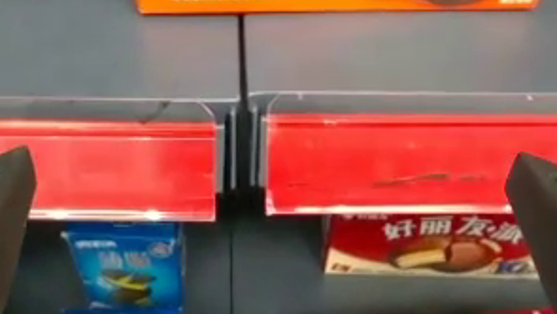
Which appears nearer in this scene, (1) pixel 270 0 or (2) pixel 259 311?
(1) pixel 270 0

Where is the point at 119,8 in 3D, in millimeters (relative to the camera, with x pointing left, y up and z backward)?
(73, 67, -279)

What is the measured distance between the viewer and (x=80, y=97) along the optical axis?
241 millimetres

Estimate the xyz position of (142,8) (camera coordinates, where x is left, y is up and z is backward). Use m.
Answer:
(0.060, 0.065, -0.272)

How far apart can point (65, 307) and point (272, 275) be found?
0.218m

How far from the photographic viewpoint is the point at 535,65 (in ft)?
0.885

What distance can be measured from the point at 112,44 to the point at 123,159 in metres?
0.053

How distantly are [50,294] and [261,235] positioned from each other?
0.770 ft

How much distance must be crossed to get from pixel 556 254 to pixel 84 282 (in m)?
0.523

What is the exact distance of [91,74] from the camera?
250 millimetres

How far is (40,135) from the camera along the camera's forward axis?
0.776ft

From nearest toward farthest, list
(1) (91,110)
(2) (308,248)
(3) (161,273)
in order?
(1) (91,110) → (3) (161,273) → (2) (308,248)

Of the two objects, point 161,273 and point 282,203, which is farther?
point 161,273

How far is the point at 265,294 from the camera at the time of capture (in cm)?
64.7

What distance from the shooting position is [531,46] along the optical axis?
278 mm

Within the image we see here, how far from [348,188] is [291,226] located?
44.1 centimetres

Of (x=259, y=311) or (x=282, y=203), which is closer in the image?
(x=282, y=203)

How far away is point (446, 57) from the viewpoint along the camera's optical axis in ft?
0.885

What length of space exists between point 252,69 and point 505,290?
50.9 centimetres

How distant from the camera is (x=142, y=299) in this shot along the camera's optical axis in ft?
1.923

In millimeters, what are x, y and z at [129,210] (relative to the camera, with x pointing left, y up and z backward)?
(63, -23, -254)

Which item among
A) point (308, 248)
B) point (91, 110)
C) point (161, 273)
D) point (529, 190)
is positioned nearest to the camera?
point (529, 190)

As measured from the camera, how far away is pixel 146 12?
0.899 feet
